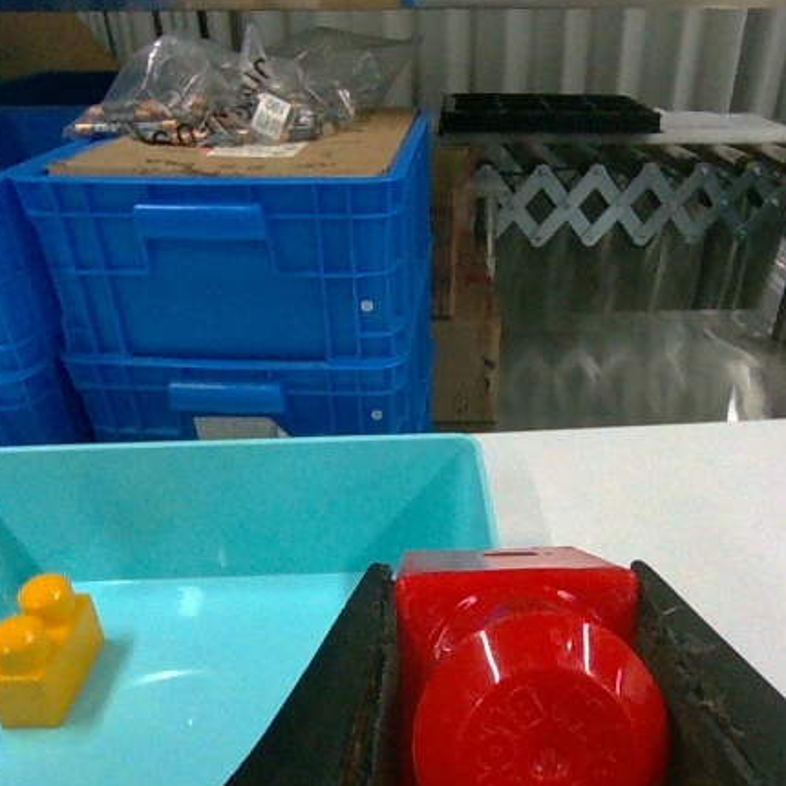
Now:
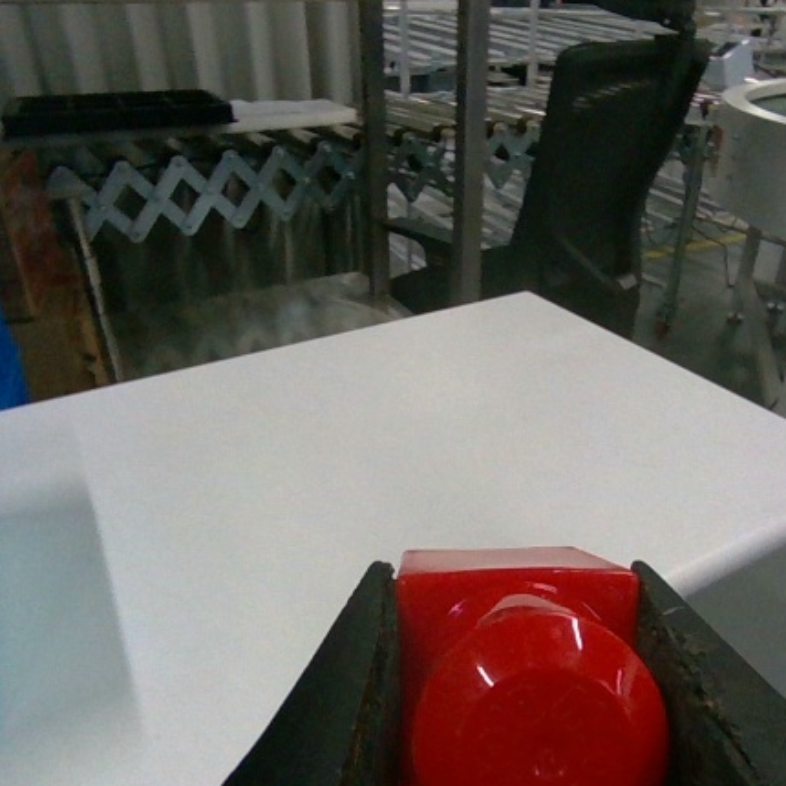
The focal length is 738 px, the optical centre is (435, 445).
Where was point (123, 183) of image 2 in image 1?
[538, 187]
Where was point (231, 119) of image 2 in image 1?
[656, 130]
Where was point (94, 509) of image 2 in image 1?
hidden
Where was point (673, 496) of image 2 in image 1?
out of view
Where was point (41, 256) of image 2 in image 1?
[464, 256]
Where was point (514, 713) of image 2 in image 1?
moved
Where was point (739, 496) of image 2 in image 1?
out of view
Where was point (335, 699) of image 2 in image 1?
on the gripper
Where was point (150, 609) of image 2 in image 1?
hidden
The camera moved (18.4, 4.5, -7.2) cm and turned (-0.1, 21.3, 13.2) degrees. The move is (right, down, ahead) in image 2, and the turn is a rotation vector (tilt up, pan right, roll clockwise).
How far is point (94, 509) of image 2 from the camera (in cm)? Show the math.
In image 1: hidden, so can't triangulate
Depth by eye ≈ 54.9 cm
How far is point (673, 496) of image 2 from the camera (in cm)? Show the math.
In image 1: out of view, so can't triangulate
Depth by eye ≈ 57.9 cm
